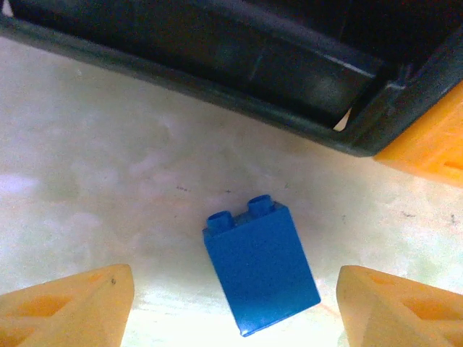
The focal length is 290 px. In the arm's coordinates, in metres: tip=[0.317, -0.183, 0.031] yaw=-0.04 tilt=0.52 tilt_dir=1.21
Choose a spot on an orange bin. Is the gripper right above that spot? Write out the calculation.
Orange bin: pixel (434, 144)
Going straight down, the gripper lands at: (233, 260)
Gap right in the picture: about 0.050 m
Gap up in the picture: about 0.039 m
Picture right, in the arm's axes = (cos(yaw), sin(yaw)) = (cos(-0.04), sin(-0.04)) = (0.999, -0.040)
Picture up, in the arm's axes = (-sin(yaw), cos(yaw)) = (0.040, 0.999)
Move = gap right * picture right + gap up * picture up = 0.050 * (0.999, -0.040) + 0.039 * (0.040, 0.999) = (0.052, 0.037) m
New position = tip + move = (0.317, -0.183) + (0.052, 0.037) = (0.369, -0.146) m
Distance to move = sqrt(0.052^2 + 0.037^2) = 0.064 m
Lined up (within 0.02 m)? 0.064 >= 0.02, so no
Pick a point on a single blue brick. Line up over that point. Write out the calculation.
Single blue brick: pixel (260, 278)
Going straight down, the gripper lands at: (233, 260)
Gap right in the picture: about 0.010 m
Gap up in the picture: about -0.007 m
Picture right, in the arm's axes = (cos(yaw), sin(yaw)) = (cos(-0.04), sin(-0.04)) = (0.999, -0.040)
Picture up, in the arm's axes = (-sin(yaw), cos(yaw)) = (0.040, 0.999)
Move = gap right * picture right + gap up * picture up = 0.010 * (0.999, -0.040) + (-0.007) * (0.040, 0.999) = (0.010, -0.007) m
New position = tip + move = (0.317, -0.183) + (0.010, -0.007) = (0.327, -0.190) m
Distance to move = sqrt(0.010^2 + (-0.007)^2) = 0.012 m
Lined up before the move (within 0.02 m)? 0.012 < 0.02, so yes
